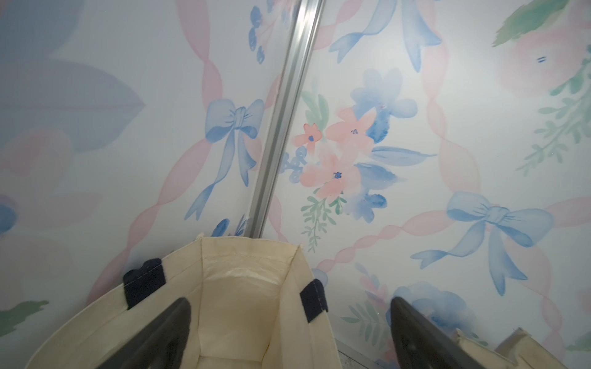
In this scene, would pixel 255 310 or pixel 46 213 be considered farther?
pixel 255 310

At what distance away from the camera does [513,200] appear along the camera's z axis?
0.336 metres

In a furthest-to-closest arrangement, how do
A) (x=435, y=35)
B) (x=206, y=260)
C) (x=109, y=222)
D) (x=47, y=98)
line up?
(x=435, y=35), (x=206, y=260), (x=109, y=222), (x=47, y=98)

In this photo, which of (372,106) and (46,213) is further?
(372,106)

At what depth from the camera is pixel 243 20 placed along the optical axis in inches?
9.24

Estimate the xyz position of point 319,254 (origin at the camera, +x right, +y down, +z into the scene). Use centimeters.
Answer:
(6.2, 13.8, 46.3)

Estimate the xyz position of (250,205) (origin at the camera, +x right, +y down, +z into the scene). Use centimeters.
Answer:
(-9.0, 3.5, 44.8)

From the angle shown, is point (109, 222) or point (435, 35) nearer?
point (109, 222)

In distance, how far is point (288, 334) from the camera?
10.20 inches

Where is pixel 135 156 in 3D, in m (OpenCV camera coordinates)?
(-0.131, -0.026, 0.175)

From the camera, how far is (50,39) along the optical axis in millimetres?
109

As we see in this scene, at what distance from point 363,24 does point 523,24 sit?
0.216 metres

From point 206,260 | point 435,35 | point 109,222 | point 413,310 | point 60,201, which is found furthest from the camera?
point 435,35

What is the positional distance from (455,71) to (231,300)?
0.487 m

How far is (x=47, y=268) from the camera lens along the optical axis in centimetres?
14.4

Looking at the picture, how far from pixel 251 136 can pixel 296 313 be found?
258 mm

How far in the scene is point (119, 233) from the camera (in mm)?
186

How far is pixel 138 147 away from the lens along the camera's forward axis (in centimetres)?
17.4

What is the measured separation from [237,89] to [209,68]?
5.9cm

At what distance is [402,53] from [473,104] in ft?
0.441

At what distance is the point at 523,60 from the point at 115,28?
0.485 m

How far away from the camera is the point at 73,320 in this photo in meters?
0.167

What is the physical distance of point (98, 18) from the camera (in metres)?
0.123
